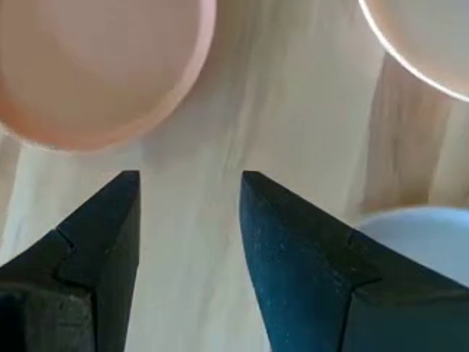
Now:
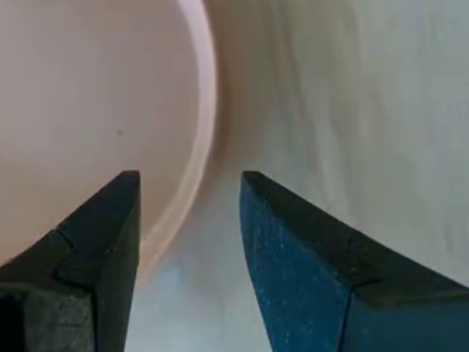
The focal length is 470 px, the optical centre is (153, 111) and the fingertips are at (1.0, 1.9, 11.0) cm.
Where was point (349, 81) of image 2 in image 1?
[271, 79]
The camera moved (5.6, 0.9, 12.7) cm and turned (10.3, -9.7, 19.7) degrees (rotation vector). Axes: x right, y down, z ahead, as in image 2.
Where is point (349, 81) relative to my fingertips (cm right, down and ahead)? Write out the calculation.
Same point in image 1: (271, 79)
Lens distortion: small
Corrected for the turn = (271, 79) rotated by (-10.3, 9.7, -19.7) degrees = (354, 109)
Shift in y = 109 − 81 = 28 px
Pixels from centre = 109 − 111 = -2 px
Depth = (focal length × move down − pixels from centre × move ahead) / shift = (470 × 0.9 − (-2) × 12.7) / 28 = (423 − (-25.4)) / 28 = 448.4 / 28 = 16.0 cm
Right of the camera = (x − centre x) × depth / focal length = (349 − 153) × 16.0 / 470 = 6.7 cm
Down from the camera = (y − centre y) × depth / focal length = (81 − 111) × 16.0 / 470 = -1.0 cm
From the fingertips = (right, down, depth) − fingertips = (6.7, -1.0, 16.0) − (1.0, 1.9, 11.0) = (5.7, -2.9, 5.0) cm
Between the fingers? no
